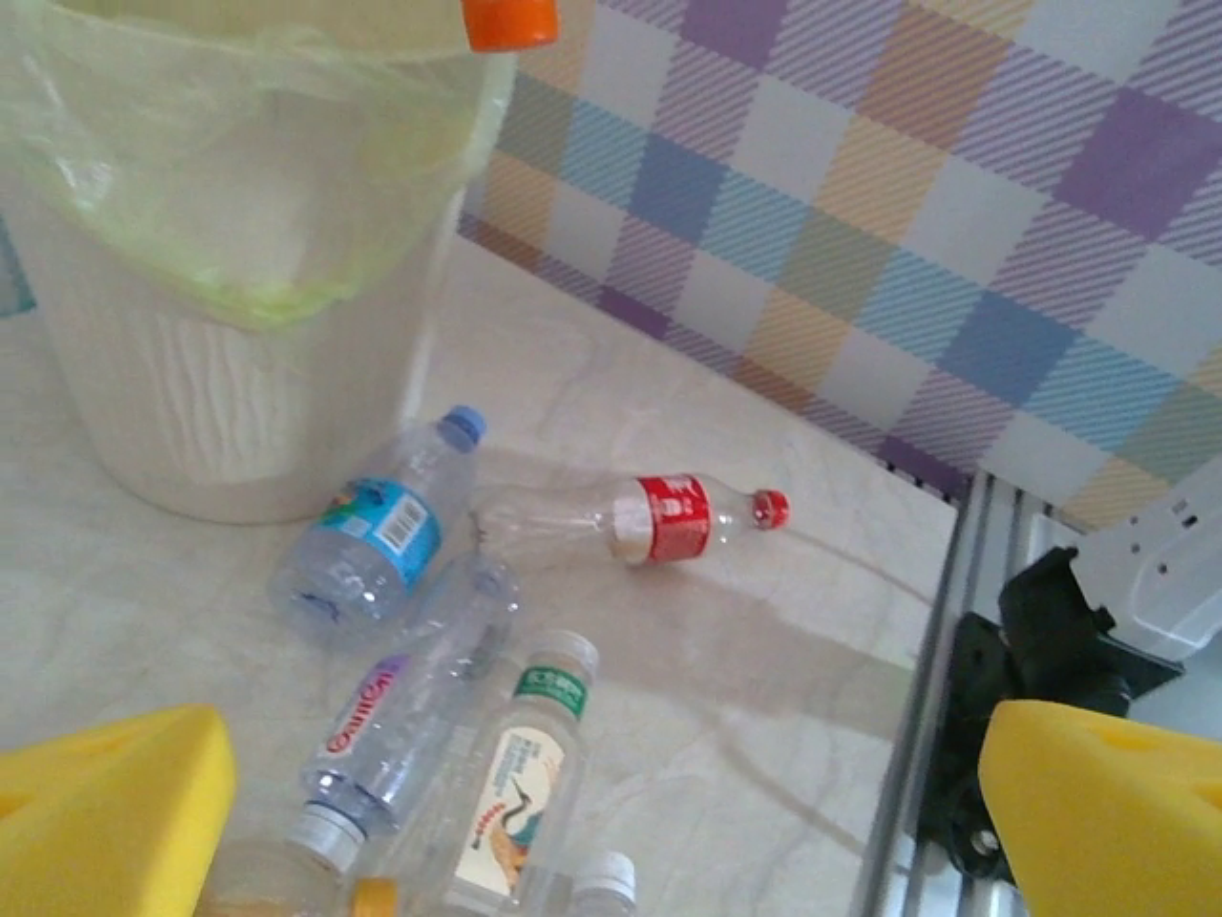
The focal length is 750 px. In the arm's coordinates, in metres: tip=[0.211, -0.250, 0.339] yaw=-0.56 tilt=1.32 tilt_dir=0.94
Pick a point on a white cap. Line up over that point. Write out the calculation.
White cap: pixel (325, 831)
Going straight down, the gripper lands: below the image
Offset right in the image ≈ -0.058 m
Offset up in the image ≈ 0.097 m
Image right, in the arm's axes = (cos(yaw), sin(yaw)) = (cos(-0.56), sin(-0.56)) = (0.847, -0.531)
Image up, in the arm's axes = (-sin(yaw), cos(yaw)) = (0.531, 0.847)
Move = offset right · image right + offset up · image up = -0.058 · (0.847, -0.531) + 0.097 · (0.531, 0.847) = (0.002, 0.113) m
New position = tip + move = (0.211, -0.250) + (0.002, 0.113) = (0.213, -0.137) m
Length of the move = √(0.002² + 0.113²) = 0.113 m
Lined up before moving (within 0.02 m)? 0.113 ≥ 0.02, so no
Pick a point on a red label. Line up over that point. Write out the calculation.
Red label: pixel (676, 497)
Going straight down, the gripper lands: below the image
Offset right in the image ≈ 0.116 m
Offset up in the image ≈ 0.325 m
Image right, in the arm's axes = (cos(yaw), sin(yaw)) = (cos(-0.56), sin(-0.56)) = (0.847, -0.531)
Image up, in the arm's axes = (-sin(yaw), cos(yaw)) = (0.531, 0.847)
Move = offset right · image right + offset up · image up = 0.116 · (0.847, -0.531) + 0.325 · (0.531, 0.847) = (0.271, 0.214) m
New position = tip + move = (0.211, -0.250) + (0.271, 0.214) = (0.482, -0.036) m
Length of the move = √(0.271² + 0.214²) = 0.345 m
Lined up before moving (within 0.02 m)? 0.345 ≥ 0.02, so no
